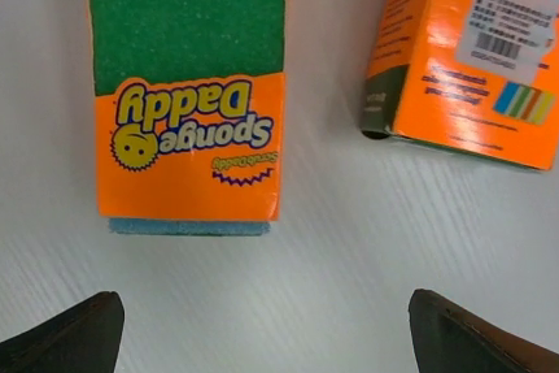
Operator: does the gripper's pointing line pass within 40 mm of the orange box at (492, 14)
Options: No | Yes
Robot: No
